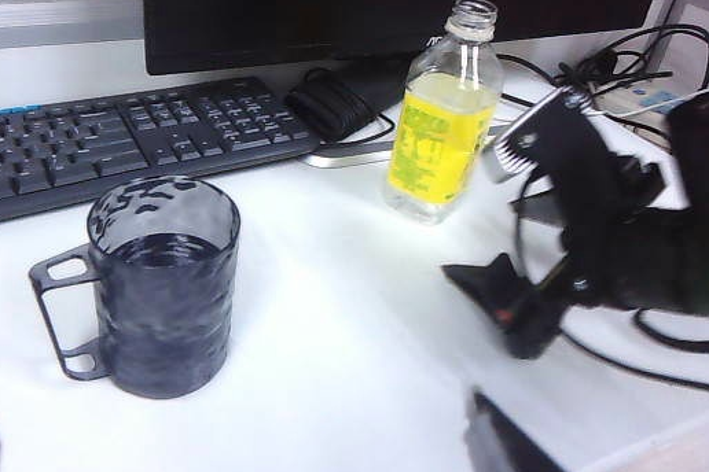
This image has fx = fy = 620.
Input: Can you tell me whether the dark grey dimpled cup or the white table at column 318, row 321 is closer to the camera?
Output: the dark grey dimpled cup
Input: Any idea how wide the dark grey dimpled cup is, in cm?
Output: approximately 9.7 cm
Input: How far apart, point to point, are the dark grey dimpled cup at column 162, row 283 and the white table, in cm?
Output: approximately 13.8 cm
